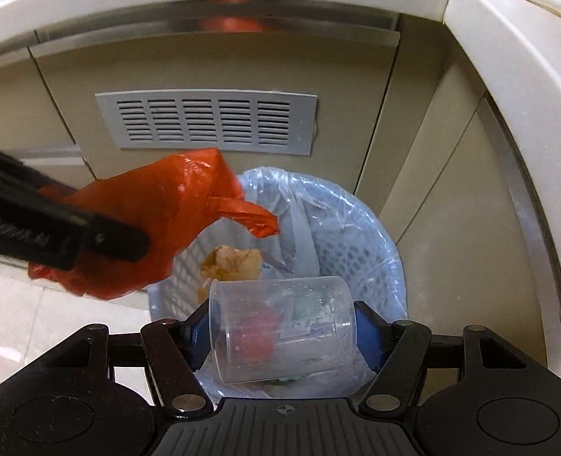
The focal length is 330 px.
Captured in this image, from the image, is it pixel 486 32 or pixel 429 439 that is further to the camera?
pixel 486 32

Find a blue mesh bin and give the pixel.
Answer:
(368, 252)

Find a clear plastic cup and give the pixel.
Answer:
(282,329)

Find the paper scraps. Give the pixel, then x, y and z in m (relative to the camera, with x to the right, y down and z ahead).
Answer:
(233,263), at (-0.050, 0.038, 0.351)

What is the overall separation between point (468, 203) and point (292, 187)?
197mm

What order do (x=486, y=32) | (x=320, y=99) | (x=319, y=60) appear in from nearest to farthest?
(x=486, y=32) < (x=319, y=60) < (x=320, y=99)

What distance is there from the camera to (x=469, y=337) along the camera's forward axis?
3.08 inches

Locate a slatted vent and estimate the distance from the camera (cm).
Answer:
[206,122], 31.7 cm

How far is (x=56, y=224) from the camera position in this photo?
0.094m

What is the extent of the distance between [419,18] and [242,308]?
0.779 feet

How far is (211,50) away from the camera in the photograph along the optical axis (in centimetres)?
24.5

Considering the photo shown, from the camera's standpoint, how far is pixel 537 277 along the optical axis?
11.8cm

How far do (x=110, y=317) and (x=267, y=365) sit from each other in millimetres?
967

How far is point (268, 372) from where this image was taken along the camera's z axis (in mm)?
120

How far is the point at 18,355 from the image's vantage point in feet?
2.658

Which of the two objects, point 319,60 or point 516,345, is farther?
point 319,60

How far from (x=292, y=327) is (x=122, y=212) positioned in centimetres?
10.7

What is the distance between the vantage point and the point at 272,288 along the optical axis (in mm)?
136

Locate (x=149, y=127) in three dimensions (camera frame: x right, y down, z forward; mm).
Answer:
(-141, -108, 326)

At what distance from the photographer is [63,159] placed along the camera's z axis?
0.379m

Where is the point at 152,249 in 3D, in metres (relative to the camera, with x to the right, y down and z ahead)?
(-0.072, 0.012, 0.175)
